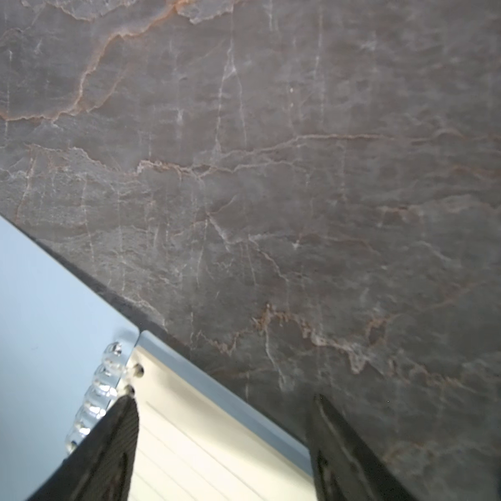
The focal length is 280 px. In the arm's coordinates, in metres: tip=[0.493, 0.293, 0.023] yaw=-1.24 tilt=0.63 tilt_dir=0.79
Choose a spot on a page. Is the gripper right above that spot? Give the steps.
Page: at (201, 458)
Where the gripper would land: (232, 396)
Error right in the image ≈ -0.013 m
Error up in the image ≈ -0.022 m
Image right, in the arm's axes = (cos(yaw), sin(yaw)) = (cos(-1.24), sin(-1.24)) = (0.325, -0.946)
Image up, in the arm's axes = (-sin(yaw), cos(yaw)) = (0.946, 0.325)
Move = error right * image right + error up * image up = -0.013 * (0.325, -0.946) + (-0.022) * (0.946, 0.325) = (-0.025, 0.005) m
Goal = tip + move = (0.493, 0.293) + (-0.025, 0.005) = (0.468, 0.298) m
Length of the move = sqrt((-0.025)^2 + 0.005^2) = 0.025 m
Lined up (within 0.02 m)? 0.025 >= 0.02, so no
